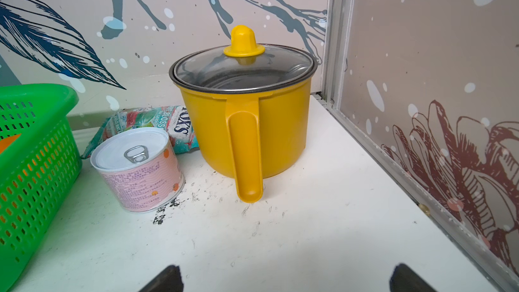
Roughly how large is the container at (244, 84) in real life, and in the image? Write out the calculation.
Real size ≈ 15.2 cm
Opposite edges: (198, 141), (312, 74)
Size in the image = sqrt((312 - 198)^2 + (141 - 74)^2) = 132 px
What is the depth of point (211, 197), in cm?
26.2
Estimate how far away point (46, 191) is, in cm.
22.4
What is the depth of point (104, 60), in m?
0.38
